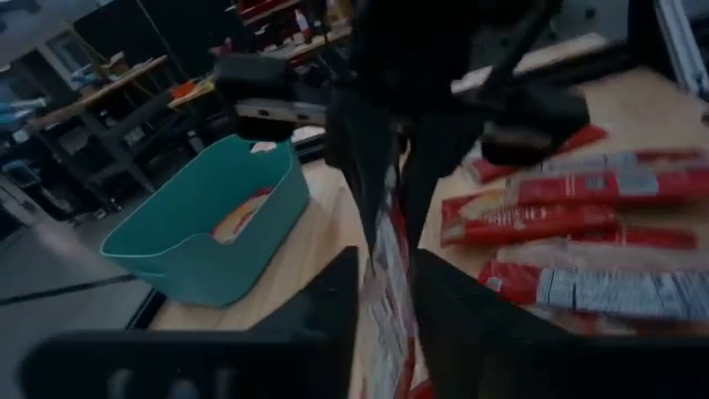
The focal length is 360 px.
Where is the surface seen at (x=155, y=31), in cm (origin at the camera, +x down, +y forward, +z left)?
(-177.3, 368.2, 208.6)

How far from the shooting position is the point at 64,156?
3.181m

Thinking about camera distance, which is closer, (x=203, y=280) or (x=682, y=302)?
(x=682, y=302)

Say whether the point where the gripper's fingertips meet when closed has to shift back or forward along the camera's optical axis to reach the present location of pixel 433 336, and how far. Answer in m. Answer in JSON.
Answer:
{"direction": "back", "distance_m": 0.025}

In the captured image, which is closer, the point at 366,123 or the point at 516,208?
the point at 366,123

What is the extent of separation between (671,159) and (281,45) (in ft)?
10.069

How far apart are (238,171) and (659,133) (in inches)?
23.76

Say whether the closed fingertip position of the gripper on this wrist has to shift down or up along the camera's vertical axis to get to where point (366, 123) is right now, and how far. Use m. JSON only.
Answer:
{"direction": "up", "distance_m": 0.056}

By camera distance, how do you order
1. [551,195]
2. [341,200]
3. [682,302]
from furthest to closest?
[341,200]
[551,195]
[682,302]

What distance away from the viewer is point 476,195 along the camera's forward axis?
418 mm

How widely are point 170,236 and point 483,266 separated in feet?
1.449

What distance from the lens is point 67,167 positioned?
321.8 centimetres

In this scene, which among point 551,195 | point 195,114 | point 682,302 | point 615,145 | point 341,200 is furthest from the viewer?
point 195,114

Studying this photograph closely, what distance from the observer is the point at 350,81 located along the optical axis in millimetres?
177

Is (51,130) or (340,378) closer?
(340,378)

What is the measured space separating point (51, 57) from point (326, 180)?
14.797 feet

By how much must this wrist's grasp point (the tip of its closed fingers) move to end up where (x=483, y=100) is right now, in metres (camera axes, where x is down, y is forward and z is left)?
(-0.072, 0.075, -0.055)

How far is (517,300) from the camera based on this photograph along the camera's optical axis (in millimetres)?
282

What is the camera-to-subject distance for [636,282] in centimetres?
25.6

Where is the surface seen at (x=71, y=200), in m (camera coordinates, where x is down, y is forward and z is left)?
(-0.026, 3.457, 2.780)

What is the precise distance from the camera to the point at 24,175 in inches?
130.49

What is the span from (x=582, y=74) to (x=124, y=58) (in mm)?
4305

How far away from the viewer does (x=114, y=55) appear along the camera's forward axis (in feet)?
12.365

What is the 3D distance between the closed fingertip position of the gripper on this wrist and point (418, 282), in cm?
1.6

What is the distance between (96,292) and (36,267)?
50.65 inches

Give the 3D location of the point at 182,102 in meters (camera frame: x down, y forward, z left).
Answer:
(-0.825, 2.937, 1.438)

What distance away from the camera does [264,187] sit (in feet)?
2.125
